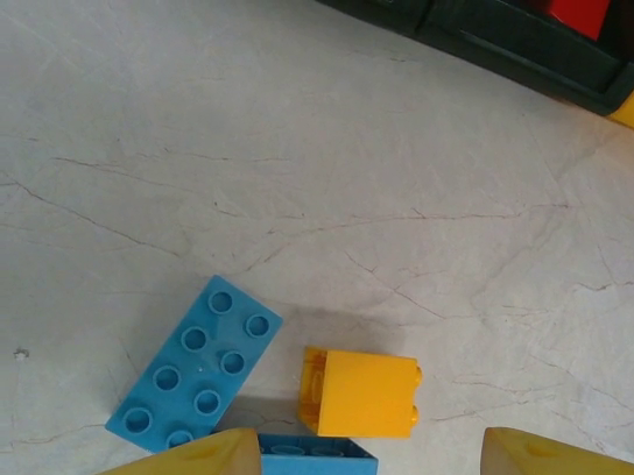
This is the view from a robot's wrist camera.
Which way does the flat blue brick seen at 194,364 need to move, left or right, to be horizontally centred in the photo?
Right
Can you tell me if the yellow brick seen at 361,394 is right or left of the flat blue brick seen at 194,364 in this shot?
Right
